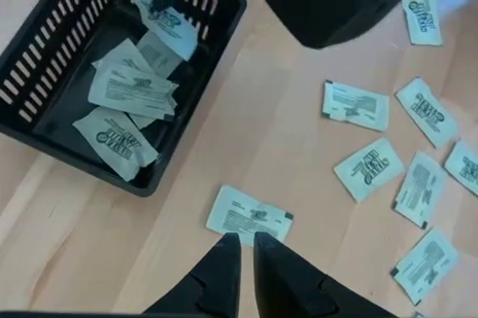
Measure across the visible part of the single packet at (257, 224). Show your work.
Actual span ≈ 6.0 cm
Edges: (213, 205), (285, 236)
Span in pixels = √((285 − 213)² + (236 − 205)²) = 78 px
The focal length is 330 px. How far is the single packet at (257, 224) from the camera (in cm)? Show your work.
Depth = focal length × actual span ÷ span in pixels = 330 × 6.0 ÷ 78 = 25.4 cm
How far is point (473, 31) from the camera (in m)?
0.333
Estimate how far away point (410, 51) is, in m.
0.314
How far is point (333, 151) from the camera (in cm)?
27.8
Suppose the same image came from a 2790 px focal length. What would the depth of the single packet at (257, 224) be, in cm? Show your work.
Depth = focal length × actual span ÷ span in pixels = 2790 × 6.0 ÷ 78 = 214.6 cm
